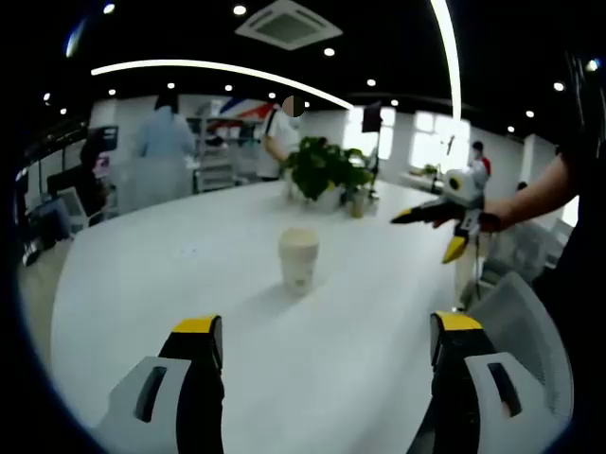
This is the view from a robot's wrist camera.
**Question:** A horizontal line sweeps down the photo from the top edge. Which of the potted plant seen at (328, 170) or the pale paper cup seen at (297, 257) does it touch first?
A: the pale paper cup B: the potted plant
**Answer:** B

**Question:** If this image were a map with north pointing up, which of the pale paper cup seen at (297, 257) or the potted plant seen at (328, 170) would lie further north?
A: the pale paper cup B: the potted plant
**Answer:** B

